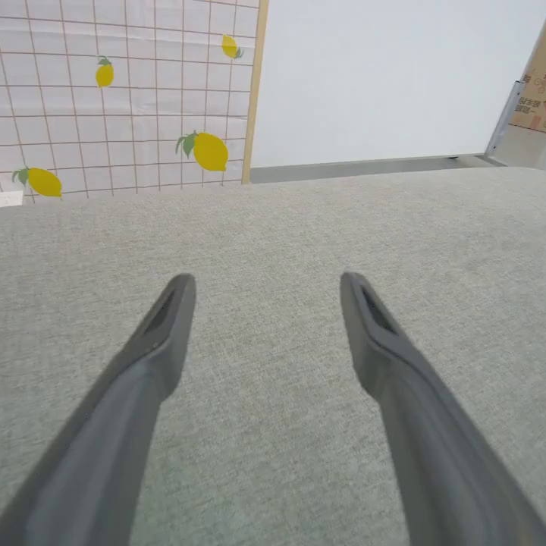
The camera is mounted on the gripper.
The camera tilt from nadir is 55 degrees.
